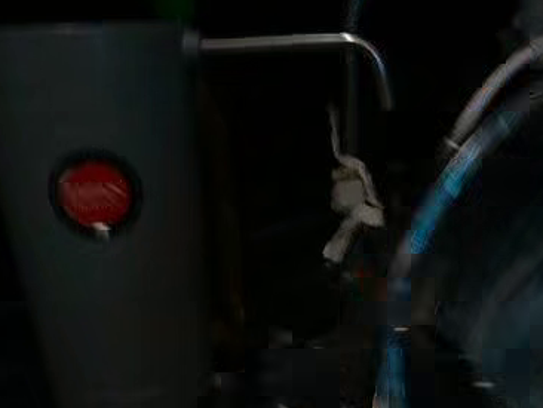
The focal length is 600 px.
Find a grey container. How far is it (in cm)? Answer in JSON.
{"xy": [60, 92], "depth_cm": 30.3}
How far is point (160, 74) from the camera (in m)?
0.322
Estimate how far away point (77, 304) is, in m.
0.352
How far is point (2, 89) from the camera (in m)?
0.307
